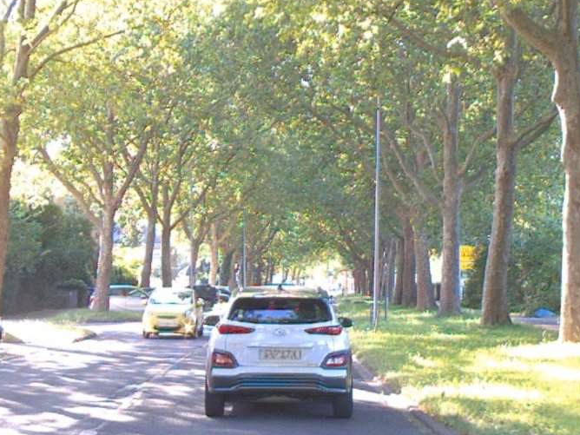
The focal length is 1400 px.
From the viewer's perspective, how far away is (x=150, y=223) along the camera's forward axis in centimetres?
7871

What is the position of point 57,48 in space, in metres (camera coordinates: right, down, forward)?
(-7.17, -4.98, 43.53)

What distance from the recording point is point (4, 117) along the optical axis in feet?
134

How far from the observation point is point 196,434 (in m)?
14.7

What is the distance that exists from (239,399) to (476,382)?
4.00 m

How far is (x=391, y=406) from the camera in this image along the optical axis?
18.8 meters

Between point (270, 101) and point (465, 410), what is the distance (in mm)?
43460

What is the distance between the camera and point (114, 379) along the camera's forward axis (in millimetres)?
23458

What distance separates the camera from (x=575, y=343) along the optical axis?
85.7 feet

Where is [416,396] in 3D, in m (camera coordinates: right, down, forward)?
(1.73, 2.33, 19.15)

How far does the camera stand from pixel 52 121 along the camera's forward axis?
4736 cm

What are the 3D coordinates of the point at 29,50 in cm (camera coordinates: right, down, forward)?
(-759, -462, 4101)

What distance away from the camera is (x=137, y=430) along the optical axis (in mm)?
15131

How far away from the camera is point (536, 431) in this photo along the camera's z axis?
44.5 ft

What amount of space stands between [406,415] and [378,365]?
27.3ft
